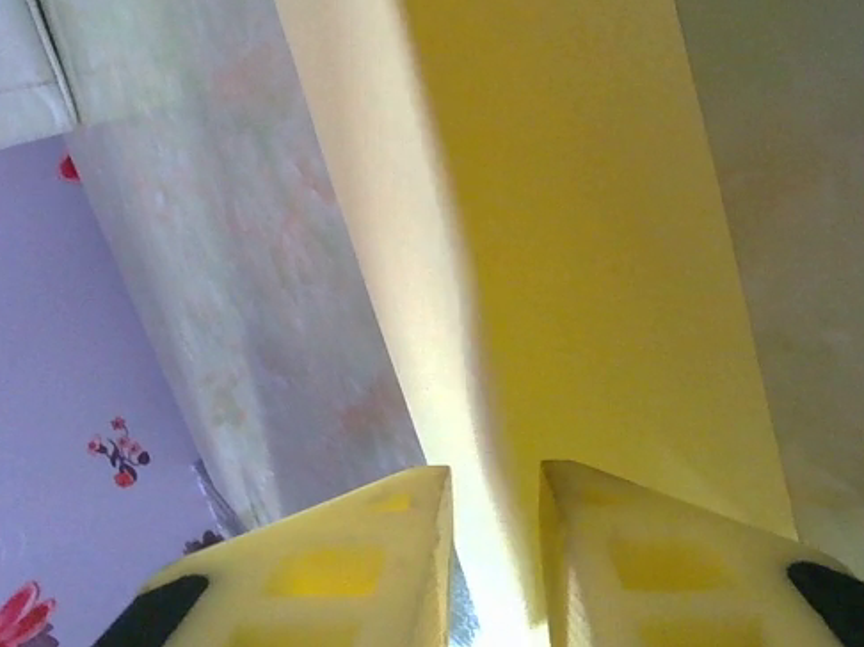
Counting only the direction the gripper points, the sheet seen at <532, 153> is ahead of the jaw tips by 0.4 inches.
